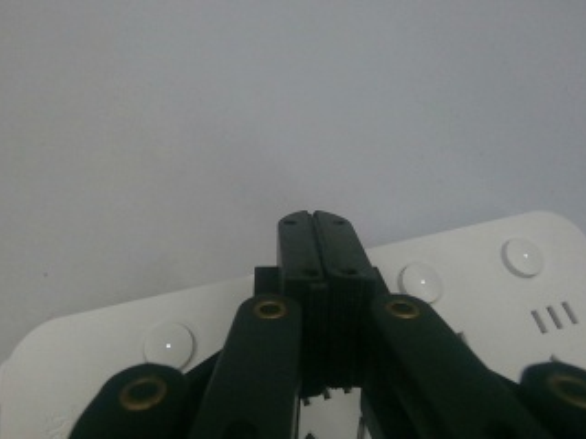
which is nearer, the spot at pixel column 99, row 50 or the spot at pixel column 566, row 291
The spot at pixel column 566, row 291.
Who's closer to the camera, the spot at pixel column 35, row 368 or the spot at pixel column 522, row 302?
The spot at pixel column 35, row 368.
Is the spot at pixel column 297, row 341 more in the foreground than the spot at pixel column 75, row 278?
Yep.
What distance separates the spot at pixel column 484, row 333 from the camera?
134 millimeters.
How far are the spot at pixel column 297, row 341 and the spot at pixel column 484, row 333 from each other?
97 millimeters.
